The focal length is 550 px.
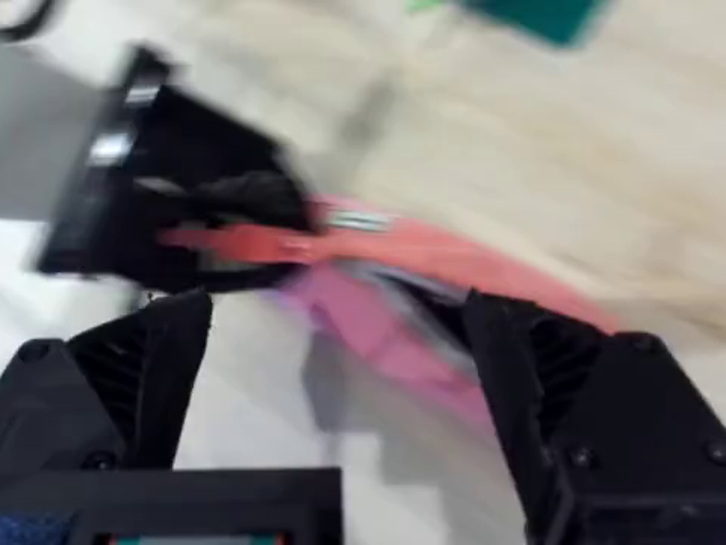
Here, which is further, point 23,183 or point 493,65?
point 493,65

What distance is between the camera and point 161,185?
0.778ft

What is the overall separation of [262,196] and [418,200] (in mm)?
134

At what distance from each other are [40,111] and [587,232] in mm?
298

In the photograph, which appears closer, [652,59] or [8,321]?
[652,59]

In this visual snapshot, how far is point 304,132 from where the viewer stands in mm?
387

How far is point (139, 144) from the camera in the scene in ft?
0.715

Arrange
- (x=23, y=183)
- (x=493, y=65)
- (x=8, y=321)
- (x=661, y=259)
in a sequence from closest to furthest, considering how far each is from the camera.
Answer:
1. (x=23, y=183)
2. (x=661, y=259)
3. (x=493, y=65)
4. (x=8, y=321)

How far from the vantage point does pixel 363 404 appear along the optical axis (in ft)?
1.186

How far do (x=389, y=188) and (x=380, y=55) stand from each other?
0.095 m

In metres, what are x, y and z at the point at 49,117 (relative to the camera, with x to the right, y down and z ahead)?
(-0.105, -0.052, 0.179)

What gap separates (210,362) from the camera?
383 millimetres

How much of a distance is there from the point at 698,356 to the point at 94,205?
33.0cm

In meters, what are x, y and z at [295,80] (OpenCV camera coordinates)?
(-0.048, -0.137, 0.392)

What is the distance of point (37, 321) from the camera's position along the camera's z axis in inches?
16.18

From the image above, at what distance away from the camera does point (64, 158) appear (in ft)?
0.648

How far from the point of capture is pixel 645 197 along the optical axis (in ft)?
1.122
